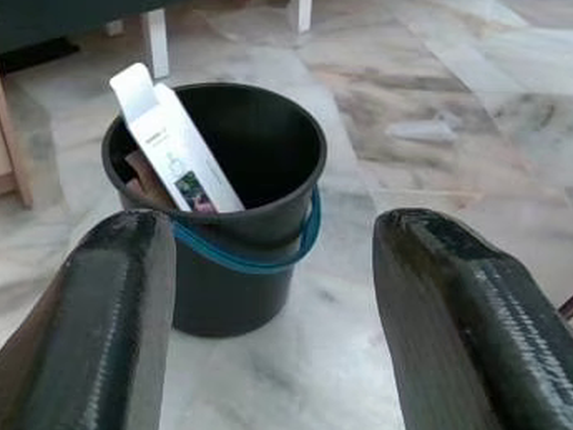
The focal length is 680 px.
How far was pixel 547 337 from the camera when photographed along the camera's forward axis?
0.218ft

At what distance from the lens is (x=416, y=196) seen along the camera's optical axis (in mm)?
1217

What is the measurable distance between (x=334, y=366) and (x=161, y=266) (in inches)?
35.29

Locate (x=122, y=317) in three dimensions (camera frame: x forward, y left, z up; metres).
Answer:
(0.066, 0.016, -0.010)

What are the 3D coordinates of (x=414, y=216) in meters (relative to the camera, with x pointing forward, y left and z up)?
(0.094, -0.017, 0.000)

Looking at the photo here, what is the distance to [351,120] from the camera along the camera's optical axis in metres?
1.378

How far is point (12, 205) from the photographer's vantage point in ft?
3.778

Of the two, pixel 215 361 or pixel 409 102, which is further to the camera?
pixel 409 102

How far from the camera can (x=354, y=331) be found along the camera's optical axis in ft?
3.278

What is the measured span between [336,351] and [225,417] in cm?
18.6

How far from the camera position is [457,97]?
4.791 ft

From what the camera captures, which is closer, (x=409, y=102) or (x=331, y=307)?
(x=331, y=307)

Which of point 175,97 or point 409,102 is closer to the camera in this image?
point 175,97

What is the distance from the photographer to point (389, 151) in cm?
131.0

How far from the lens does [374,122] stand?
1.376 m

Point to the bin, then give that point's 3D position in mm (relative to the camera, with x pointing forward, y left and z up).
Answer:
[233, 298], at (898, 72, -110)

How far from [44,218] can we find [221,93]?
40.6 centimetres

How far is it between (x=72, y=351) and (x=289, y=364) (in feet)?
2.996
